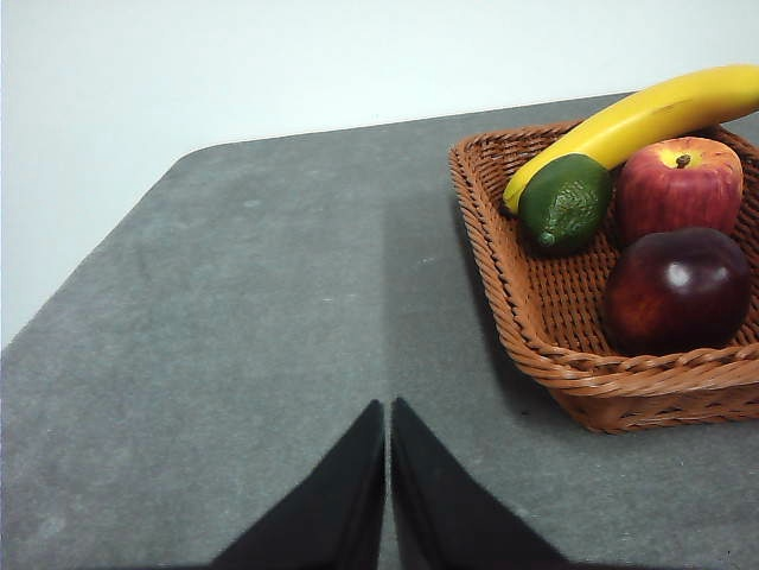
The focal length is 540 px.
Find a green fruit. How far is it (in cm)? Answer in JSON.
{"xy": [565, 201], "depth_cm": 33.7}
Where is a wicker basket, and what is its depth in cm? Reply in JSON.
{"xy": [543, 299], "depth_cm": 32.8}
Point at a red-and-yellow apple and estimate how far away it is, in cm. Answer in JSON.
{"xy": [681, 183], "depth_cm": 30.2}
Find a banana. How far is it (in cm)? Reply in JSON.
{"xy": [713, 95], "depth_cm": 35.9}
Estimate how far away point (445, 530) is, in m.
0.073
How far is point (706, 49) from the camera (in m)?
0.681
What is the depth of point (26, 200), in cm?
74.4
